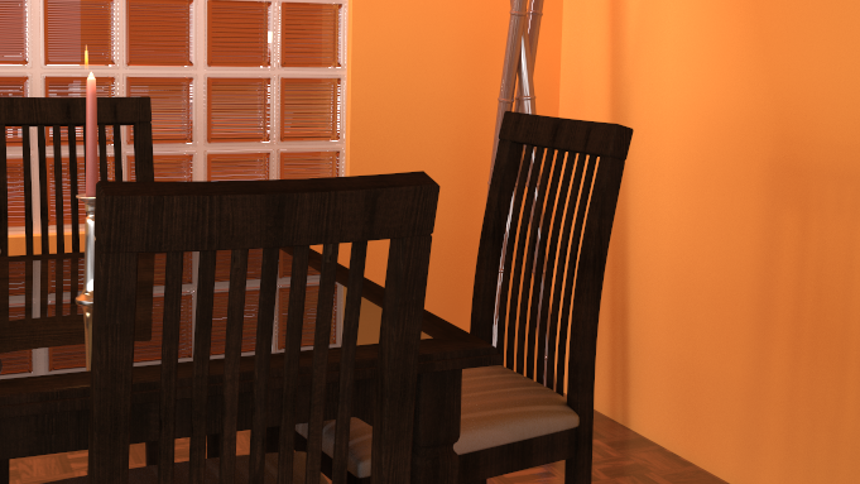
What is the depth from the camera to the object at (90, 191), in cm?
140.6
